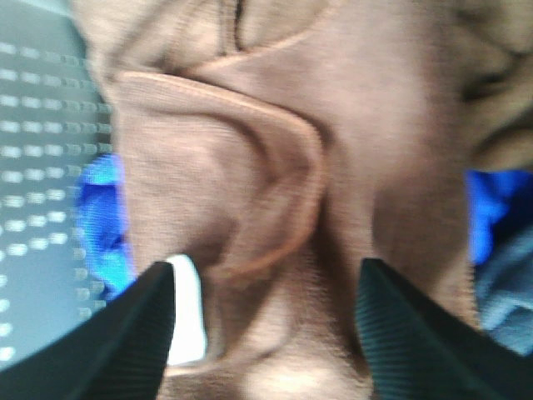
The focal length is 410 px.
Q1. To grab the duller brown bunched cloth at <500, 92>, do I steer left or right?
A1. right

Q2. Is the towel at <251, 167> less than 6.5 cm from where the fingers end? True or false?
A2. true

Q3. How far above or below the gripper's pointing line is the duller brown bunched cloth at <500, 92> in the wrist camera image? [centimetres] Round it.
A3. up by 5 cm

